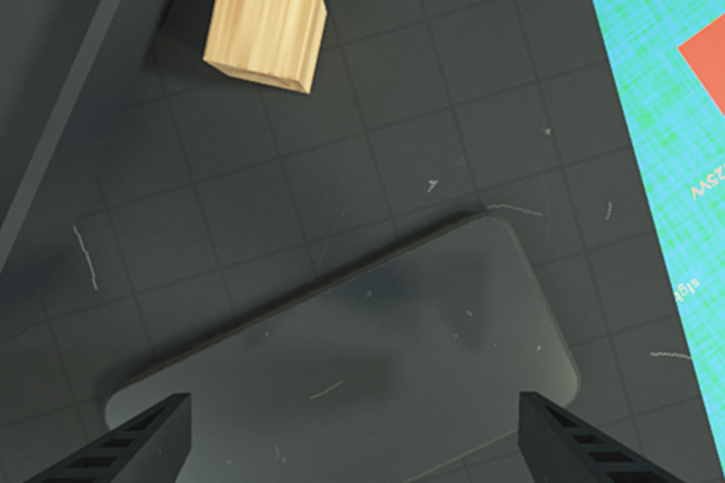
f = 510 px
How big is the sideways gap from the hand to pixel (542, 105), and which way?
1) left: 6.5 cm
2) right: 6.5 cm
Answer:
2
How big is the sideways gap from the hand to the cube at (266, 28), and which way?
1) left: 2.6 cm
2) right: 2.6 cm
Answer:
1
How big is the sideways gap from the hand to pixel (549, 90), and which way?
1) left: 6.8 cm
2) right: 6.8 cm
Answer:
2
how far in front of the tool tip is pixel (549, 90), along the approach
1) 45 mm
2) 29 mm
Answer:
1
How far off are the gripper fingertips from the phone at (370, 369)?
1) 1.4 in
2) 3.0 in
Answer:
1
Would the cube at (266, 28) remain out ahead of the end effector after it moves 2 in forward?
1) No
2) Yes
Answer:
1
